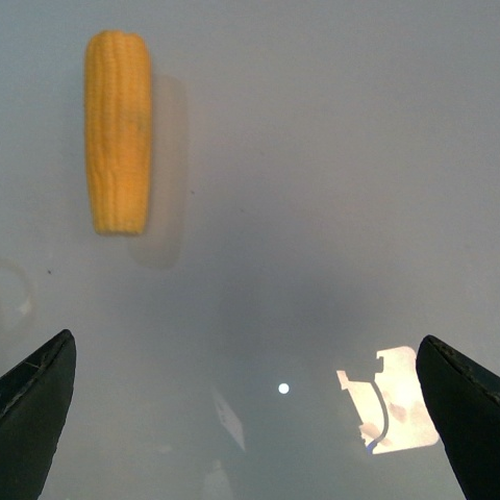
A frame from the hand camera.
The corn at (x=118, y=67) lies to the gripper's left.
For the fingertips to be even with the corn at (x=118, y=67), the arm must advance 9.9 in.
